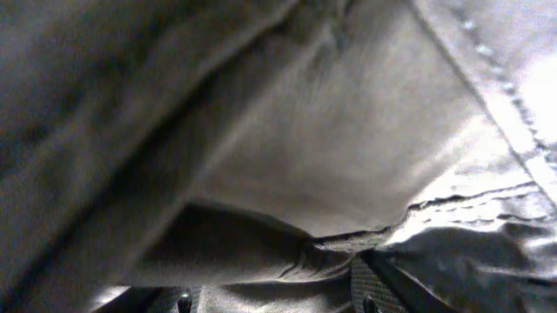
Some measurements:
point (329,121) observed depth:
3 inches
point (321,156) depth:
3 inches
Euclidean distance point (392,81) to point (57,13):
3 inches
